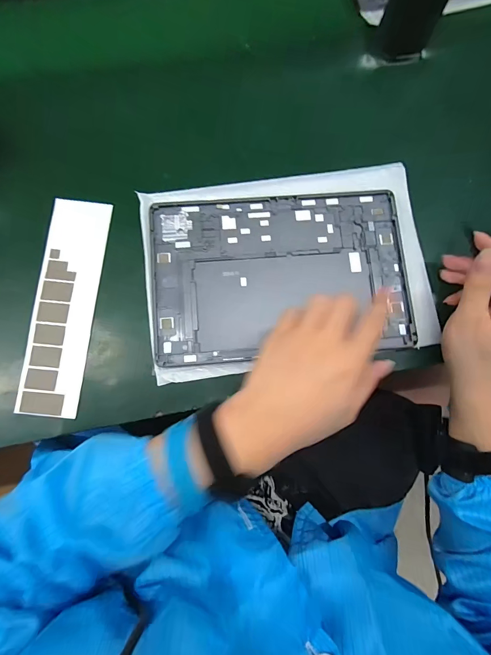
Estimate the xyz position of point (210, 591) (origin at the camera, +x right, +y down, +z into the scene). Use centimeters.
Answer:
(-2.5, 18.6, 23.6)

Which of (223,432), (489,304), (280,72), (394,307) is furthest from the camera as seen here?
(280,72)

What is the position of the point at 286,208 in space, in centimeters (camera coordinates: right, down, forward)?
(4.3, -12.5, 35.0)

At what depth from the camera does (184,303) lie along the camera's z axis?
1.087 ft

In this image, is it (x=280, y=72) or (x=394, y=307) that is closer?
(x=394, y=307)

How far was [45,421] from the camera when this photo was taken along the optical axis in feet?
1.035

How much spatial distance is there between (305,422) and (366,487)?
0.847 ft

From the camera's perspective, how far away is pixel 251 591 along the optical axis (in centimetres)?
22.0

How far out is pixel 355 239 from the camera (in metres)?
0.349

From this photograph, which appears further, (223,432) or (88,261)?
(88,261)

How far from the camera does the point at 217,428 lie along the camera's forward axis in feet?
0.780

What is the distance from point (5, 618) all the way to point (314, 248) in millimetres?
358

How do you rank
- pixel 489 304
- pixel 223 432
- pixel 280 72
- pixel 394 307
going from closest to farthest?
pixel 223 432 < pixel 489 304 < pixel 394 307 < pixel 280 72

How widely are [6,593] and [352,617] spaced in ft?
0.679

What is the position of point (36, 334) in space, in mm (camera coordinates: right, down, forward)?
(-205, 6, 327)

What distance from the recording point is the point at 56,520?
0.225 meters

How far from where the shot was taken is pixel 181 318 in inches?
12.96

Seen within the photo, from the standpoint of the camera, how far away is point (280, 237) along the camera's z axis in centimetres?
34.6

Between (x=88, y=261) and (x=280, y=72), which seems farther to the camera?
(x=280, y=72)

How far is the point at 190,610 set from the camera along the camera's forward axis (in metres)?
0.210

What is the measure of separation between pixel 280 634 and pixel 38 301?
33.4 centimetres

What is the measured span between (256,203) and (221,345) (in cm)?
15.4

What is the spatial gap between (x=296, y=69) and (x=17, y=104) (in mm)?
315
